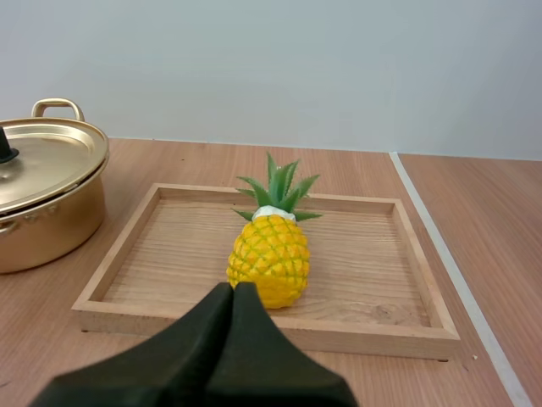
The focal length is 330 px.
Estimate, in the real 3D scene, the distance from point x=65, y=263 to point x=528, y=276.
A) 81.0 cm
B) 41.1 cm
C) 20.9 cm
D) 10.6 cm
B)
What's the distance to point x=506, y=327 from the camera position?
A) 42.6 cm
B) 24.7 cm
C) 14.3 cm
B)
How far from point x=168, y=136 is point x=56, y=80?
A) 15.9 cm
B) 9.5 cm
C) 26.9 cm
A)
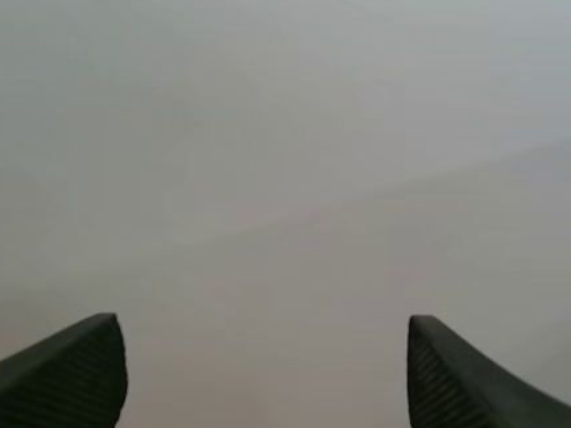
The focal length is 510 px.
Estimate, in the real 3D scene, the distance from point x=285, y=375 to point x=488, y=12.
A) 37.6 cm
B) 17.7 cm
A)
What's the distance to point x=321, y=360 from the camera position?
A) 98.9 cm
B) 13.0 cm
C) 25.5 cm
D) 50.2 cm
D)
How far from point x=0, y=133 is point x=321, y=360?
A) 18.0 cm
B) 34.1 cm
B)
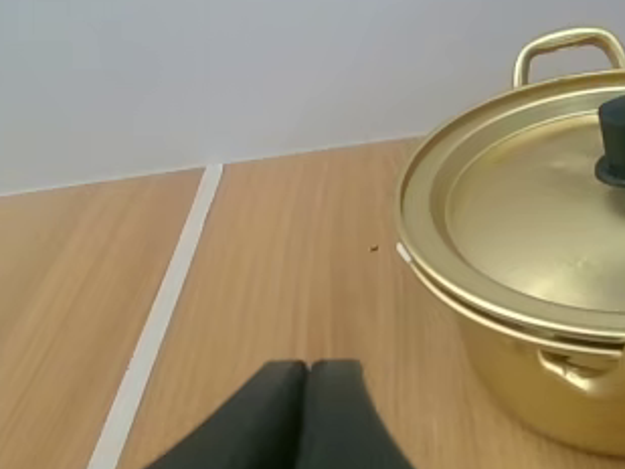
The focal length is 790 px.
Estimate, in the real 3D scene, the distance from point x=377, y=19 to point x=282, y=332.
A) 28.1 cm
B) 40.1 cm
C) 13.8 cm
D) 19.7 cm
D)
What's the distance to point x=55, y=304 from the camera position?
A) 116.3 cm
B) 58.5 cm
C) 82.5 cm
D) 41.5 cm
D)
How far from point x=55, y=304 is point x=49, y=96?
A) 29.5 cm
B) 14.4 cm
B)
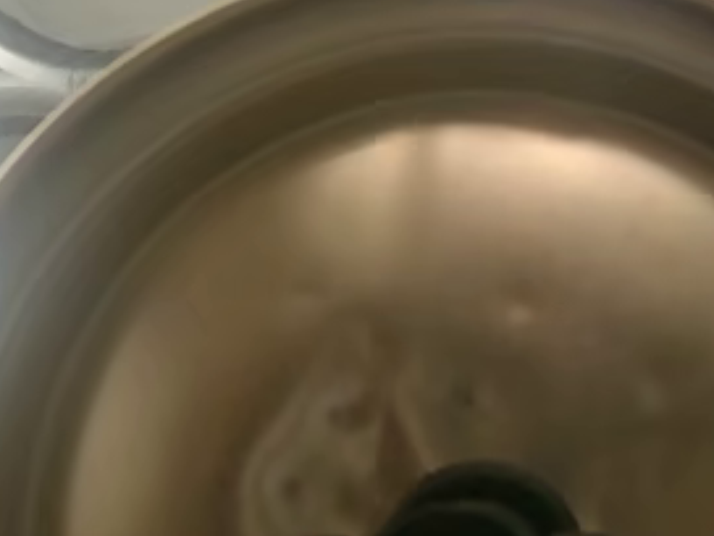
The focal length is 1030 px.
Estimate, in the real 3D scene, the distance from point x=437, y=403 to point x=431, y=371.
0.5 cm.
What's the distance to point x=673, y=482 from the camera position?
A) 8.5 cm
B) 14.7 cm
B)
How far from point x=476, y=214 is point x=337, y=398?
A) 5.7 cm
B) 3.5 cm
B)
